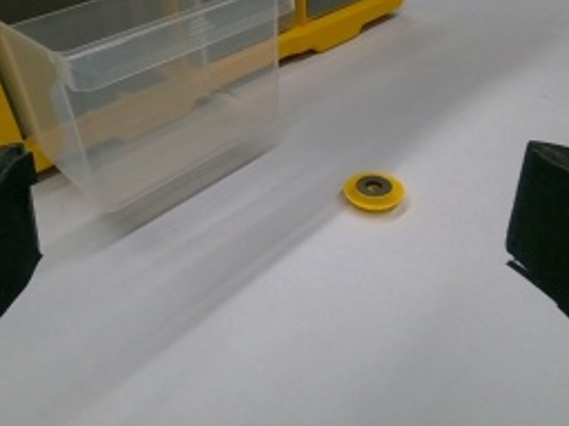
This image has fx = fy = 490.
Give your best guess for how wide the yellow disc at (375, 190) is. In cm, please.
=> about 3.0 centimetres
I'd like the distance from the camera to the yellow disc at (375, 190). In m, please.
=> about 0.246 metres
